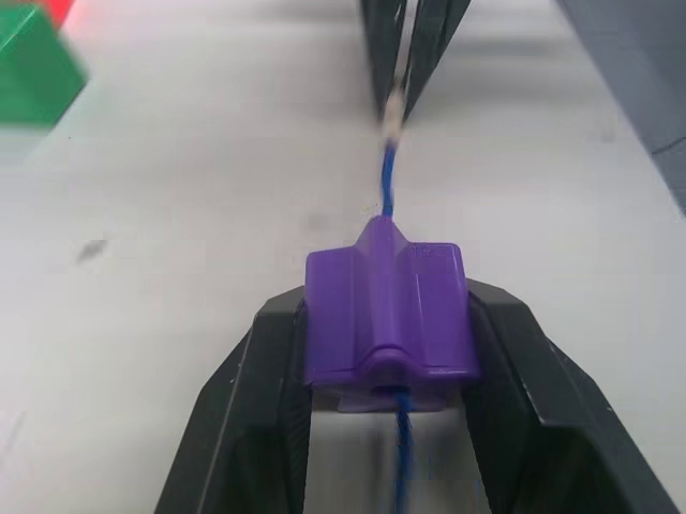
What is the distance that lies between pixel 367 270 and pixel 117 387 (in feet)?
0.215

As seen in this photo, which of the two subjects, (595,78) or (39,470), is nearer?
(39,470)

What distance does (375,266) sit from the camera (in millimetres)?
76

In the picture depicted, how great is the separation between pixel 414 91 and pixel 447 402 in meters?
0.093

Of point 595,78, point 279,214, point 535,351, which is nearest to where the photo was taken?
point 535,351

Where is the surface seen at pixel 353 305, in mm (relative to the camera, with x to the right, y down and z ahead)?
(2, 9, 79)

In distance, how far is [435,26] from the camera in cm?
12.3

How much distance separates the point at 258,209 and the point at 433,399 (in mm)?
71

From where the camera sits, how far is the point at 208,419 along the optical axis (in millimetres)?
60

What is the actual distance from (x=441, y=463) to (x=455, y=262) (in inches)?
1.61

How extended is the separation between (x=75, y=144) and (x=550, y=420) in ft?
0.532

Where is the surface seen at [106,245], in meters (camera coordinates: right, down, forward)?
(-0.067, -0.003, 0.118)

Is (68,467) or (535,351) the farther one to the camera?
(68,467)

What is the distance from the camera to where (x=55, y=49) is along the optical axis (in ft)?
0.472

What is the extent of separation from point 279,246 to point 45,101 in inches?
4.22

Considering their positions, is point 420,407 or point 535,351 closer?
point 535,351

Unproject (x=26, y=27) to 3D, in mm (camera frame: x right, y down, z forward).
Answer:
(-101, -73, 131)

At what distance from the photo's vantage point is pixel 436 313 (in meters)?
0.077

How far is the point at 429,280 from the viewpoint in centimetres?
8.1

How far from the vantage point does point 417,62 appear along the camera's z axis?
12.6 centimetres

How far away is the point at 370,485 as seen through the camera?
8.3cm

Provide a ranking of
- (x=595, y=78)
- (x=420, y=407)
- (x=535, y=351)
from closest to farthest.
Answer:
1. (x=535, y=351)
2. (x=420, y=407)
3. (x=595, y=78)

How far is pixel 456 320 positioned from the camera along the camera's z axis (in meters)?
0.076
